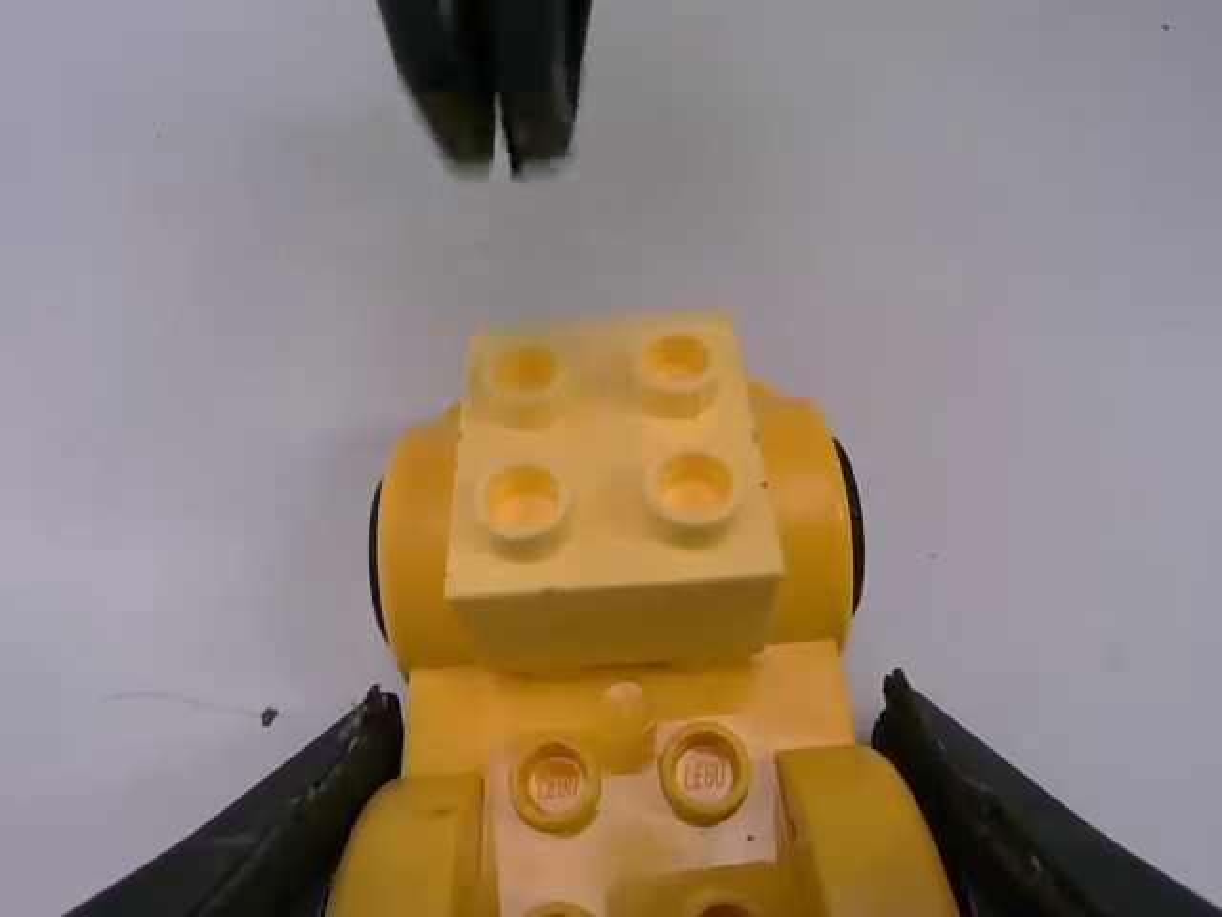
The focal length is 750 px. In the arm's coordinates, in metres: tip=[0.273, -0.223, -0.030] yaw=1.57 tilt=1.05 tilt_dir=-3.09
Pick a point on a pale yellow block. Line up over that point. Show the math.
Pale yellow block: at (613, 520)
Spot straight below the gripper: (631, 736)
Gap right in the picture ≈ 0.002 m
Gap up in the picture ≈ 0.012 m
Picture right, in the arm's axes = (cos(yaw), sin(yaw)) = (cos(1.57), sin(1.57)) = (0.001, 1.000)
Picture up, in the arm's axes = (-sin(yaw), cos(yaw)) = (-1.000, 0.001)
Move = gap right × picture right + gap up × picture up = 0.002 × (0.001, 1.000) + 0.012 × (-1.000, 0.001) = (-0.012, 0.002) m
New position = tip + move = (0.273, -0.223) + (-0.012, 0.002) = (0.261, -0.221) m
Length of the move = √((-0.012)² + 0.002²) = 0.012 m
Lined up before moving (within 0.02 m)? 0.012 < 0.02, so yes
